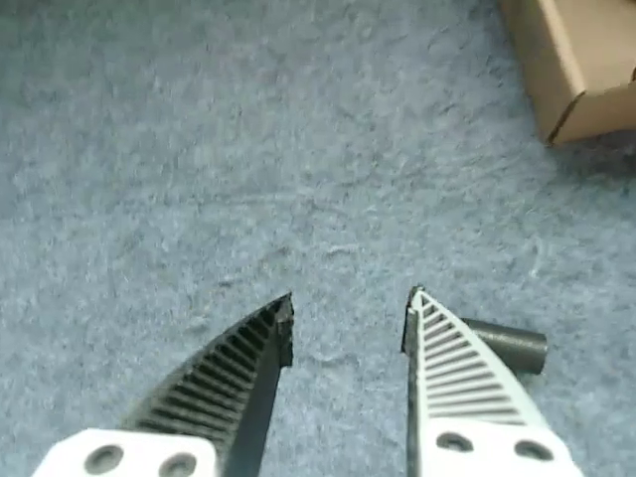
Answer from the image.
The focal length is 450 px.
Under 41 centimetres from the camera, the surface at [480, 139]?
yes
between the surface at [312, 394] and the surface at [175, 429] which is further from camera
the surface at [312, 394]
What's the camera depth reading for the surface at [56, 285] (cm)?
27.1 centimetres
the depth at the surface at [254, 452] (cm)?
9.5 centimetres
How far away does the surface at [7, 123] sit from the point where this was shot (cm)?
30.8 centimetres
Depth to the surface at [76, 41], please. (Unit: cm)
30.6 centimetres
